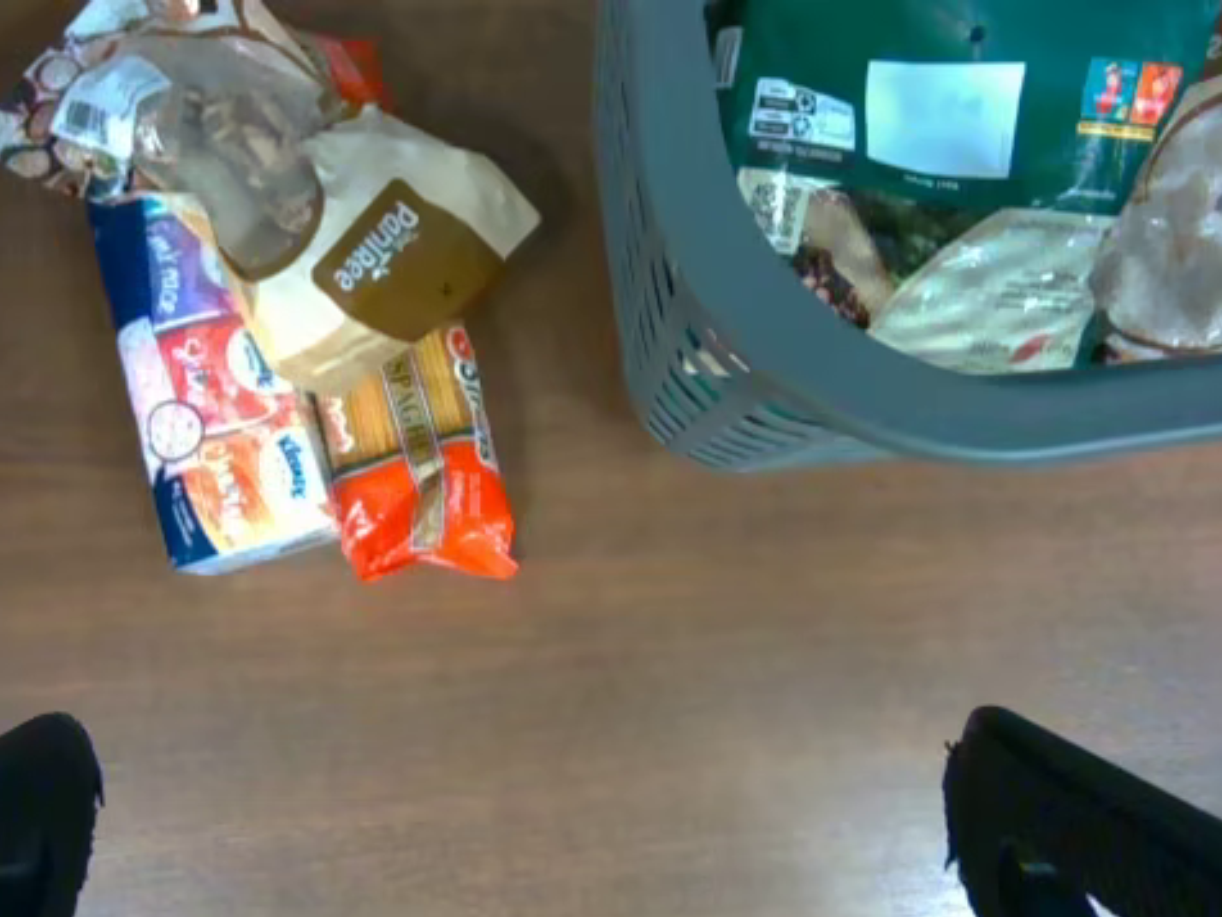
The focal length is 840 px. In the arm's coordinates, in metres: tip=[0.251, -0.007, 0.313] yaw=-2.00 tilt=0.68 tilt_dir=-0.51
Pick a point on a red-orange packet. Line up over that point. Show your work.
Red-orange packet: at (424, 512)
Where the gripper would land: (501, 674)
Error right in the image ~ -0.038 m
Error up in the image ~ 0.073 m
Image right, in the arm's axes = (cos(yaw), sin(yaw)) = (cos(-2.00), sin(-2.00)) = (-0.416, -0.909)
Image up, in the arm's axes = (-sin(yaw), cos(yaw)) = (0.909, -0.416)
Move = error right * image right + error up * image up = -0.038 * (-0.416, -0.909) + 0.073 * (0.909, -0.416) = (0.082, 0.004) m
Target = tip + move = (0.251, -0.007) + (0.082, 0.004) = (0.333, -0.003) m
Length of the move = sqrt(0.082**2 + 0.004**2) = 0.082 m
Lined up already (within 0.02 m)? 0.082 >= 0.02, so no
